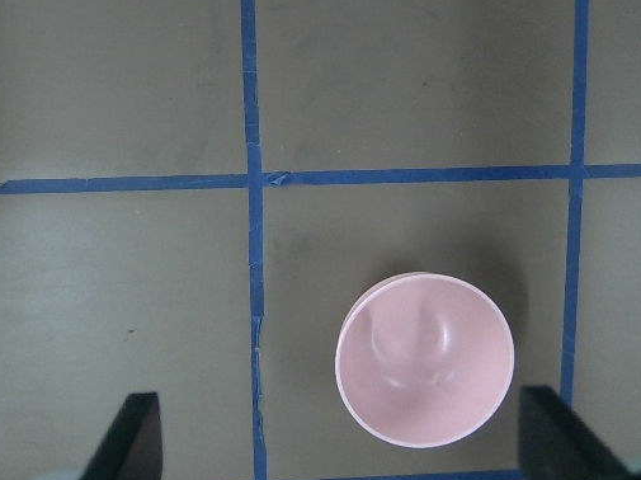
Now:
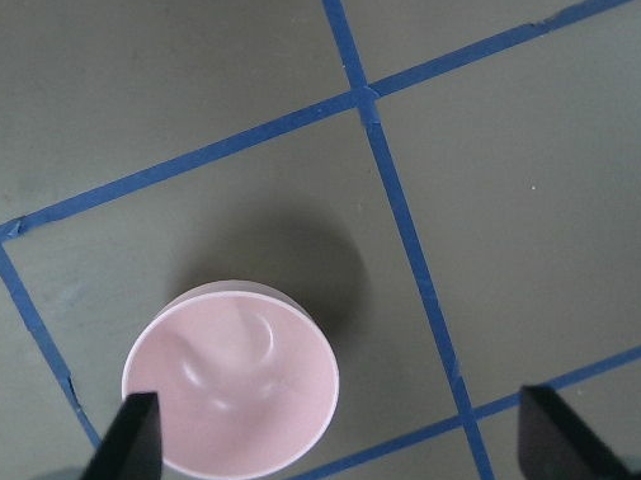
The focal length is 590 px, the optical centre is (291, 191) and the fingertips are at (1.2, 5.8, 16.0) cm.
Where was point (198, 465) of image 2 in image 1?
[366, 420]
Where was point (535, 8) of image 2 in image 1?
out of view
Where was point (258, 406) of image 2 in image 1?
[412, 395]
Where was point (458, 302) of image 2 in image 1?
[589, 366]
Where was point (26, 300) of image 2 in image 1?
[258, 240]
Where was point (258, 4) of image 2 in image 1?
[526, 78]
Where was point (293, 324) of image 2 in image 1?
[480, 330]
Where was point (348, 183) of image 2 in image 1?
[541, 236]
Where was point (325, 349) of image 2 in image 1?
[506, 359]
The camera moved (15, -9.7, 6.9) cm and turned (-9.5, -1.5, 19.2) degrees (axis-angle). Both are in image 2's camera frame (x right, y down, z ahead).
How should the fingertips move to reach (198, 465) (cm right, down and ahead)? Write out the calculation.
Same point in image 1: (366, 420)
Lens distortion: small
Corrected for the turn = (366, 420) rotated by (9.5, 1.5, -19.2) degrees = (430, 278)
Disparity in x = 430 − 198 = 232 px
Pixels from centre = 430 − 291 = 139 px
Depth = (focal length × move right − pixels from centre × move ahead) / disparity = (590 × 15 − 139 × 6.9) / 232 = (8850 − 959.1) / 232 = 7890.9 / 232 = 34.0 cm
Right of the camera = (x − centre x) × depth / focal length = (198 − 291) × 34.0 / 590 = -5.4 cm
Down from the camera = (y − centre y) × depth / focal length = (465 − 191) × 34.0 / 590 = 15.8 cm
Offset = (right, down, depth) − fingertips = (-5.4, 15.8, 34.0) − (1.2, 5.8, 16.0) = (-6.6, 10.0, 18.0) cm
Between the fingers? no
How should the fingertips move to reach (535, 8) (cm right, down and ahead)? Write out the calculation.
Same point in image 1: out of view, so can't triangulate
Depth ≈ 33.4 cm
Right of the camera = (x − centre x) × depth / focal length = (535 − 291) × 33.4 / 590 = 13.8 cm
Down from the camera = (y − centre y) × depth / focal length = (8 − 191) × 33.4 / 590 = -10.4 cm
Offset = (right, down, depth) − fingertips = (13.8, -10.4, 33.4) − (1.2, 5.8, 16.0) = (12.6, -16.2, 17.4) cm
Between the fingers? no
